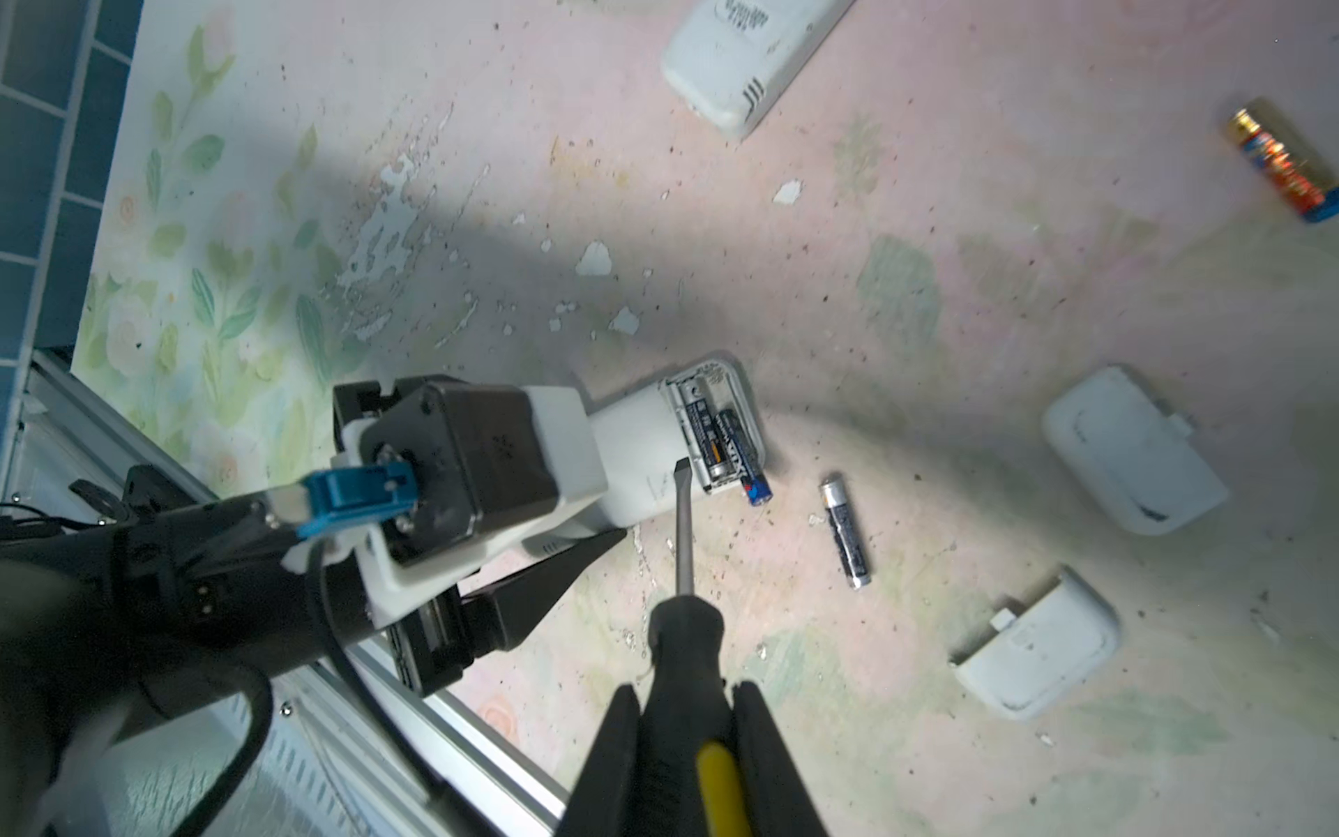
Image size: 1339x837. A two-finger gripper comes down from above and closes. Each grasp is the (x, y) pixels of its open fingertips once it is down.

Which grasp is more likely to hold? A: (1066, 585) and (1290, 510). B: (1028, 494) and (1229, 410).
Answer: B

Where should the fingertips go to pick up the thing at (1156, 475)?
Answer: [[1051, 502], [1204, 399]]

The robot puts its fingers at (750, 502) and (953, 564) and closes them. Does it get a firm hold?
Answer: No

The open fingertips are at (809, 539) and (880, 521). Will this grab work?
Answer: Yes

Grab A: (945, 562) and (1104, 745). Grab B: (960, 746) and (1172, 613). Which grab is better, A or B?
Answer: A

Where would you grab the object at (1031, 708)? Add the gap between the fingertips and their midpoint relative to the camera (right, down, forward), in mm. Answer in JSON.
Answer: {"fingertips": [[976, 585], [1082, 710]], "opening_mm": 54, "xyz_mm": [134, 75, 182]}

